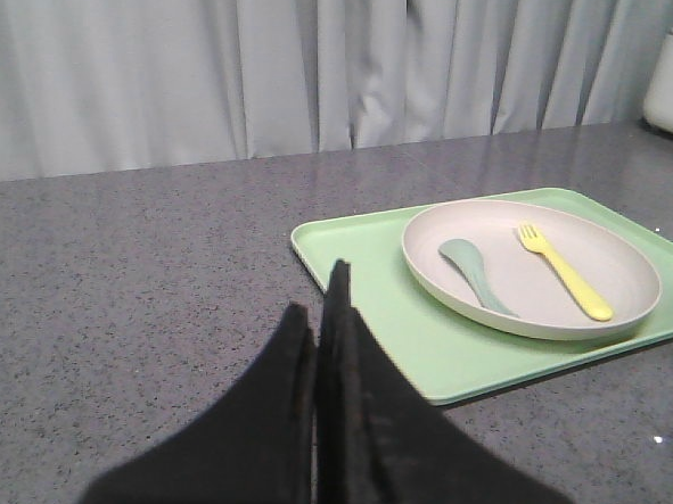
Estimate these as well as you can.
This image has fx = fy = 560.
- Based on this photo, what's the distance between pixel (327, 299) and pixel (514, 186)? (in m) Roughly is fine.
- 0.66 meters.
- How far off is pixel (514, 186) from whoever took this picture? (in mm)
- 744 millimeters.
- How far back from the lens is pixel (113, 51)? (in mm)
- 659 millimeters.
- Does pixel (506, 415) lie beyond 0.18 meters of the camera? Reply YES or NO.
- YES.
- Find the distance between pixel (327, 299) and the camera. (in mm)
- 132 millimeters.
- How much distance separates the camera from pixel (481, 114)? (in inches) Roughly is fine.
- 36 inches.
